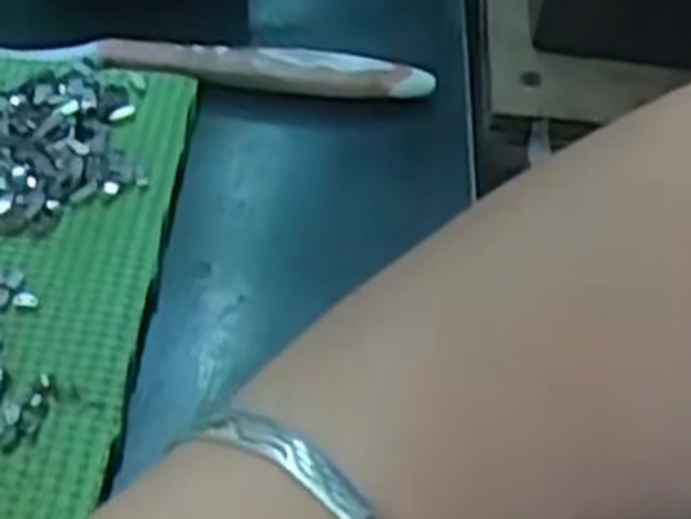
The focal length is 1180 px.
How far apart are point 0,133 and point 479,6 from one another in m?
0.209

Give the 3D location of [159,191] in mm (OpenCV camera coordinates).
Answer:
(-56, -20, 352)

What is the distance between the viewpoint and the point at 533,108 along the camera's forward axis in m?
0.428

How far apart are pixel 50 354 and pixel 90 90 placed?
10.5 centimetres

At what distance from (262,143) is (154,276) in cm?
7.9

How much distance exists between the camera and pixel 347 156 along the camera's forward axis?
1.283 ft

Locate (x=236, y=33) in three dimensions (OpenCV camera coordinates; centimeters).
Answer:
(-4.3, -9.0, 46.6)

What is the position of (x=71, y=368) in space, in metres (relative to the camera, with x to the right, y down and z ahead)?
(-0.070, 0.028, 0.299)

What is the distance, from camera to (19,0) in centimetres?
44.5

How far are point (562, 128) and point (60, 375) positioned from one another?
211 mm

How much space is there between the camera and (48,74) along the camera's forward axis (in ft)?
1.246

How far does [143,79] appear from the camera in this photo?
38.6 centimetres

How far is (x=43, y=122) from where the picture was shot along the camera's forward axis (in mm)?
358

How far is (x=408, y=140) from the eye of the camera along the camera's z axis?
396 millimetres

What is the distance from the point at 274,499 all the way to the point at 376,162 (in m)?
0.211

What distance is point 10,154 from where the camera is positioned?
1.138 feet

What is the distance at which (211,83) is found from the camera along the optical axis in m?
0.401

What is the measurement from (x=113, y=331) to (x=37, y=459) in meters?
0.044
